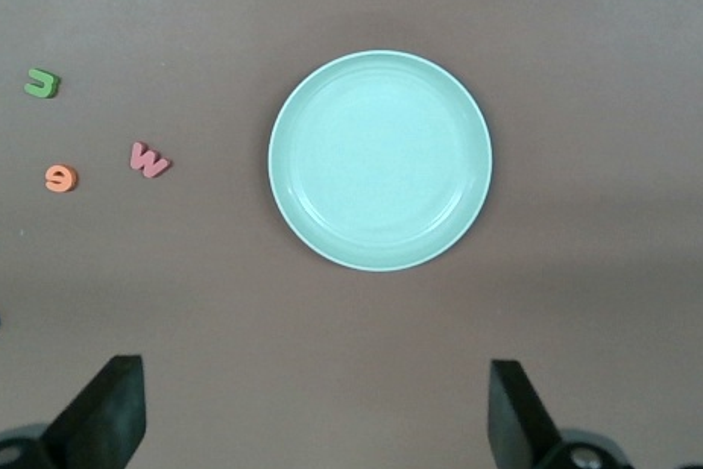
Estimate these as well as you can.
| the green plate range from camera | 0.544 metres |
| the green plate breadth | 0.200 metres |
